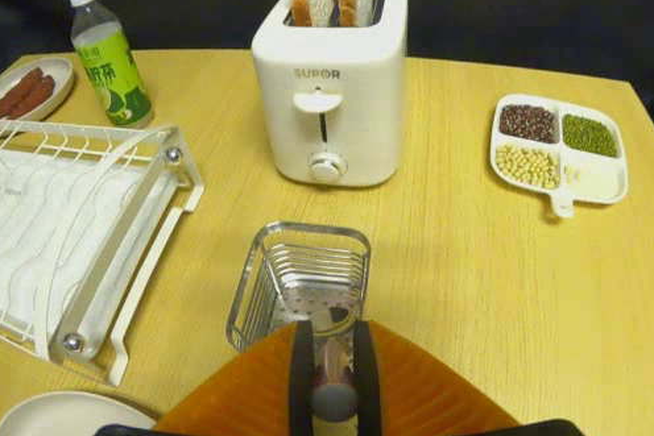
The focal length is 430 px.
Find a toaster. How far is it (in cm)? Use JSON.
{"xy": [330, 67], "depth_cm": 29.8}
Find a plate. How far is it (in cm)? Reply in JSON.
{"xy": [48, 427], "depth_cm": 20.5}
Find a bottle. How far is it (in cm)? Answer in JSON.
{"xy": [95, 32], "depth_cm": 38.1}
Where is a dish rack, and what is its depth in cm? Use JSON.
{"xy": [25, 219], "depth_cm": 37.4}
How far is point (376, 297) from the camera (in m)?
0.313
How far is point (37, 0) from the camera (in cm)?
62.1
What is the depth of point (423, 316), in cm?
29.6
